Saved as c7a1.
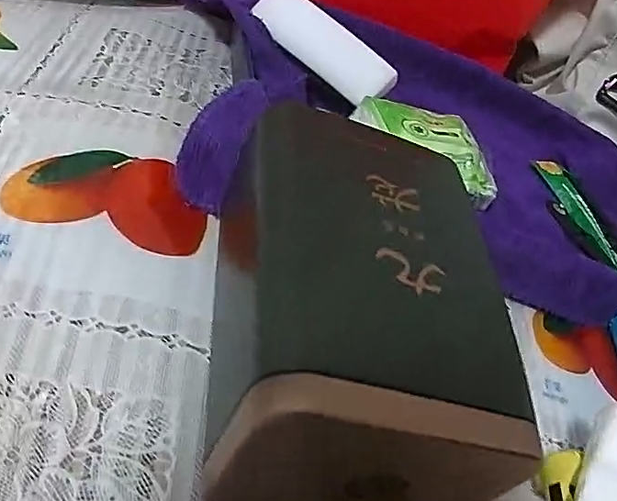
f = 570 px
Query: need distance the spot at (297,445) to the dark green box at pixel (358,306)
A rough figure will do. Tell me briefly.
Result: Estimated: 4 centimetres.
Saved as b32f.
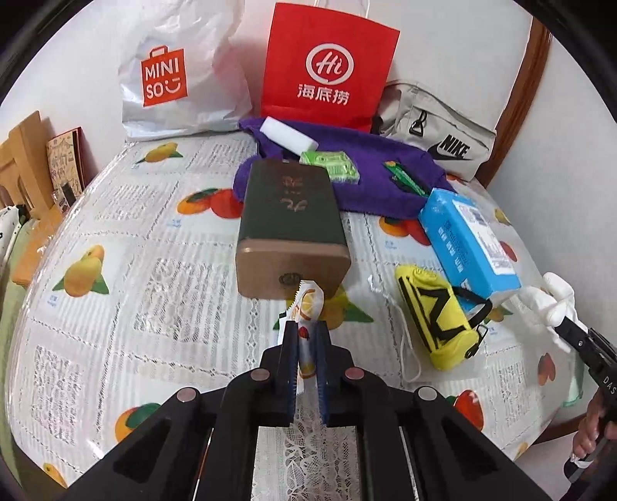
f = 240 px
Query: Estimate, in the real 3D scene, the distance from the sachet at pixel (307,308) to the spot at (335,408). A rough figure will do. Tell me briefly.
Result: About 6 centimetres, straight-line.
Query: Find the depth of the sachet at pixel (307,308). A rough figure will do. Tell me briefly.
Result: That's 12 centimetres.
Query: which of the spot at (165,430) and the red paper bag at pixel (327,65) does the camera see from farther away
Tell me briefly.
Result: The red paper bag at pixel (327,65) is more distant.
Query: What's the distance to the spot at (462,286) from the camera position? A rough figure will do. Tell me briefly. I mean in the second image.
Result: About 23 centimetres.
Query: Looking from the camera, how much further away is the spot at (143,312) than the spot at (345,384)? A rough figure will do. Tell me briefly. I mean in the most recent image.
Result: 9 centimetres more distance.
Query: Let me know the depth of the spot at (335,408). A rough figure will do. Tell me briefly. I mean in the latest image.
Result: Its depth is about 6 centimetres.
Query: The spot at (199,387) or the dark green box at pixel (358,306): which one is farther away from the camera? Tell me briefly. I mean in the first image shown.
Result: Probably the spot at (199,387).
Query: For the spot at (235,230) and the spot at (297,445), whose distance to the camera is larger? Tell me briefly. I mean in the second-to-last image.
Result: Probably the spot at (235,230).
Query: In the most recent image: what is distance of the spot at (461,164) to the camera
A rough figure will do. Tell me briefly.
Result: Roughly 44 centimetres.
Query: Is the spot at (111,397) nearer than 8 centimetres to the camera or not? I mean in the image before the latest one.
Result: no
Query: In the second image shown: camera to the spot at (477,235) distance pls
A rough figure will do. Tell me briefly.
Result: Maybe 23 centimetres.
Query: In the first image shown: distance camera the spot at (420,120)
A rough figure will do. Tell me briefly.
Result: It's about 28 centimetres away.
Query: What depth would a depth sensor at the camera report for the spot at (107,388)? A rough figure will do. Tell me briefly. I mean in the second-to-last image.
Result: It's about 16 centimetres away.
